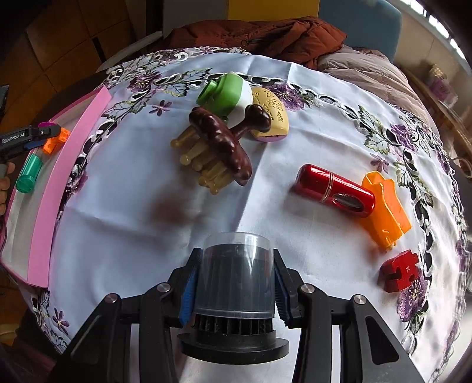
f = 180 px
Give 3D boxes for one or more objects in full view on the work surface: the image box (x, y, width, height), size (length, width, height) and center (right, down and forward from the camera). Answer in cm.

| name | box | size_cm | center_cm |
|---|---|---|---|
| red perfume atomizer | [295, 164, 80, 54] | [7.0, 2.1, 2.2] | [7.8, 0.2, 12.7] |

